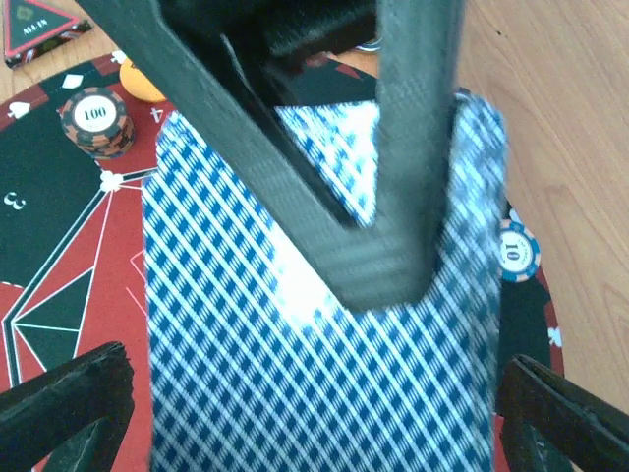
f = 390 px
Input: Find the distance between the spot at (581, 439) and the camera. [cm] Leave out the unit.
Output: 6.7
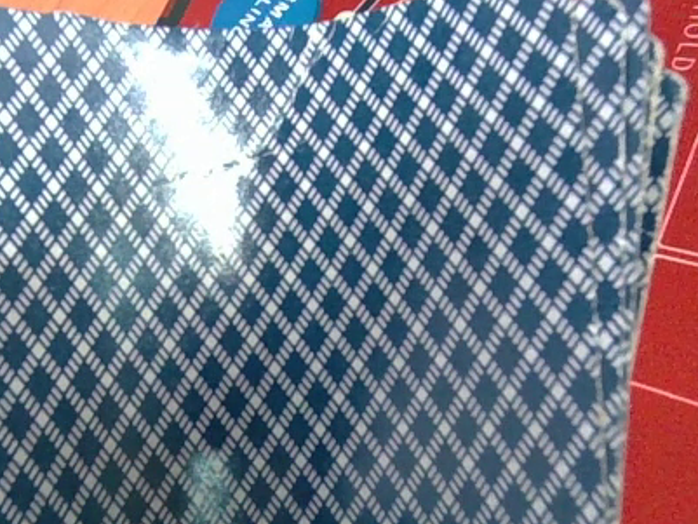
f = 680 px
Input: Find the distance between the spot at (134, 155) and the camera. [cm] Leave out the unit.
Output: 6.0
